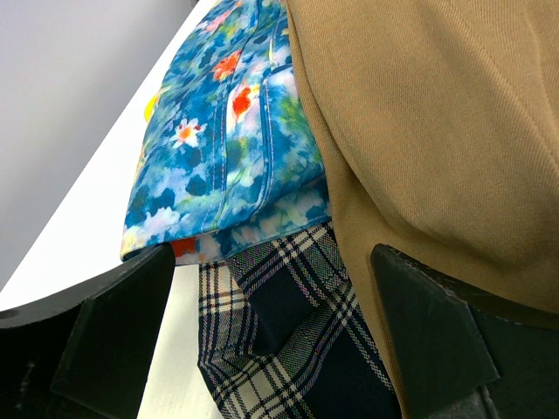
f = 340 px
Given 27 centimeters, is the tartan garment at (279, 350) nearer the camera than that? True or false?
true

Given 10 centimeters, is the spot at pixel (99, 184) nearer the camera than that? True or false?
false

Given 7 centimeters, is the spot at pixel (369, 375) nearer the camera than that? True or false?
false

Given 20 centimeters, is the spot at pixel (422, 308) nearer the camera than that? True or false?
true

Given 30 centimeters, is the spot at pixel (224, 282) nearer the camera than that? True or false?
true

